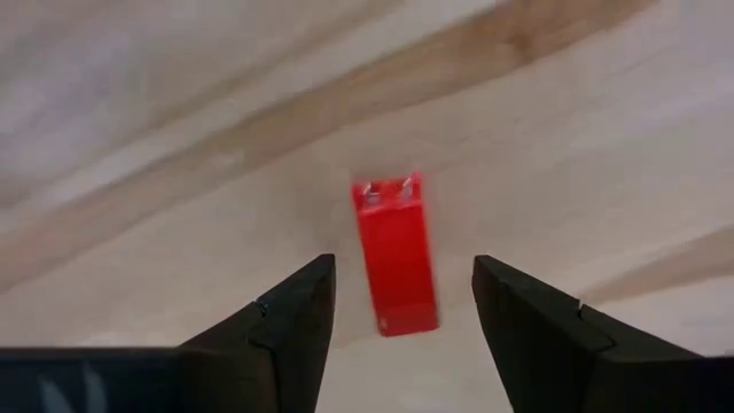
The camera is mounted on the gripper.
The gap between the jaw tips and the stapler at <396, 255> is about 16 mm.
